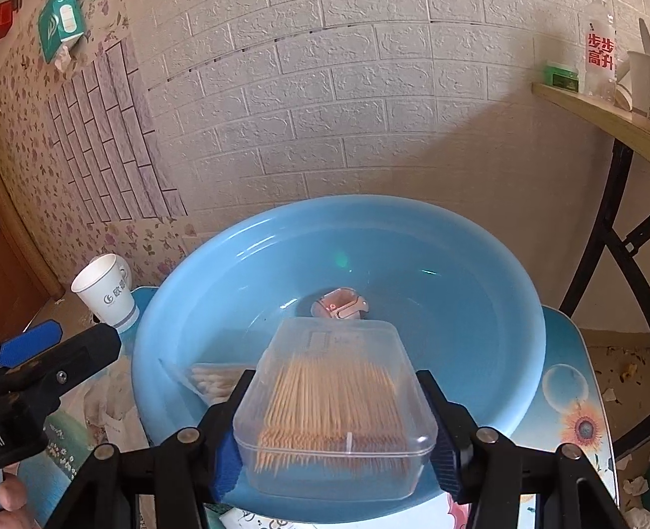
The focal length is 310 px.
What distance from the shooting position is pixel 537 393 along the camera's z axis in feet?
0.595

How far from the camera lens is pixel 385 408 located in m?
0.098

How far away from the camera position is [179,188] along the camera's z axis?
0.786m

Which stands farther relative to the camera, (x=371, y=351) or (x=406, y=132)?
(x=406, y=132)

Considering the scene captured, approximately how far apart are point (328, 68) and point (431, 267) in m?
0.474

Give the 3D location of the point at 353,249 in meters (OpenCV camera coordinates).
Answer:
(0.026, -0.013, 0.277)

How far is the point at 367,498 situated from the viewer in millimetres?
84

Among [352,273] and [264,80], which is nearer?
[352,273]

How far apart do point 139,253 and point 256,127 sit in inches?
29.60

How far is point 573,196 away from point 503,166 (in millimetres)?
184

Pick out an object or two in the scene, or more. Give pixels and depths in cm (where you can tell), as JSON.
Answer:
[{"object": "pink case", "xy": [339, 303], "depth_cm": 26.0}, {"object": "clear toothpick box", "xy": [336, 402]}, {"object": "paper cup", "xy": [109, 292], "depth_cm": 29.1}, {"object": "light blue basin", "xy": [510, 302], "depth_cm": 15.5}]

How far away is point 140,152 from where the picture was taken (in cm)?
73.7

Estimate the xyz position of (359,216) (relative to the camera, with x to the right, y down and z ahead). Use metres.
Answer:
(0.030, -0.043, 0.269)

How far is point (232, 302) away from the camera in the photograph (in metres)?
0.253

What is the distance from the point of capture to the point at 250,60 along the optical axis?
1.711ft

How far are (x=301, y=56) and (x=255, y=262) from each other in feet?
1.546

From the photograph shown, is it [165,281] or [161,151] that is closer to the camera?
[165,281]

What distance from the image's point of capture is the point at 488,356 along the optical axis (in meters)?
0.155
